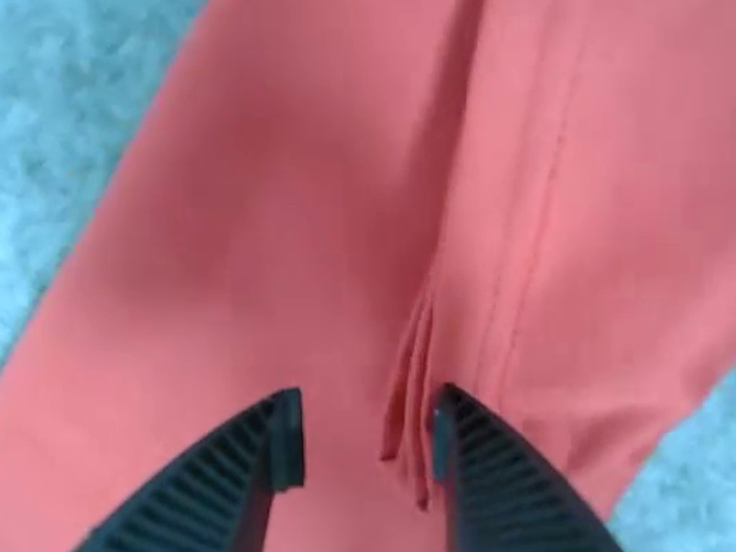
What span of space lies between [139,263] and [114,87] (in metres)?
0.041

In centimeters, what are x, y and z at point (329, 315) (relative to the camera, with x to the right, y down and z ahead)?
(-0.9, 0.9, 15.1)

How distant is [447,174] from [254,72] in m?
0.049

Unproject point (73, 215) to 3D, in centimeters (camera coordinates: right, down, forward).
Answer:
(-7.2, -1.5, 15.2)

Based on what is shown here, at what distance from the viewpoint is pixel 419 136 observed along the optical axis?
0.141 m

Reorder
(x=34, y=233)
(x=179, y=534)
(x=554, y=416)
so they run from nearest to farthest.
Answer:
(x=179, y=534) → (x=554, y=416) → (x=34, y=233)

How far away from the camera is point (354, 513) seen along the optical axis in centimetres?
15.8

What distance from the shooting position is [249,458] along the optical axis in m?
0.106

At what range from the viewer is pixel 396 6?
0.136m

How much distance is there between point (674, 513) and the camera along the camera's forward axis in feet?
0.514

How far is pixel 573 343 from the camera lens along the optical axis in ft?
0.431

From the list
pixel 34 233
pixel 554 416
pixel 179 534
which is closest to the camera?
pixel 179 534

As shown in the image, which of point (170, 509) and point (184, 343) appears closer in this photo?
point (170, 509)

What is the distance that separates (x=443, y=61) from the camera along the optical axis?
13.7cm

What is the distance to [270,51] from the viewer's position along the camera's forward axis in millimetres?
141

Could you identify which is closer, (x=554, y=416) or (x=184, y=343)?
(x=554, y=416)

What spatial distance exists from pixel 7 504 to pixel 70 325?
2.24 inches

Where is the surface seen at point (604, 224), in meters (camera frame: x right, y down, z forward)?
(0.047, -0.010, 0.130)

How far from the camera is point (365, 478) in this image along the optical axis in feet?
0.512

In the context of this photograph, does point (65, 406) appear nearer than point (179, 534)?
No

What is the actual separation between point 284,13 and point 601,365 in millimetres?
100

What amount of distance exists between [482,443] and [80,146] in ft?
0.372

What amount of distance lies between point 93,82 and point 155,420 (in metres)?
0.084
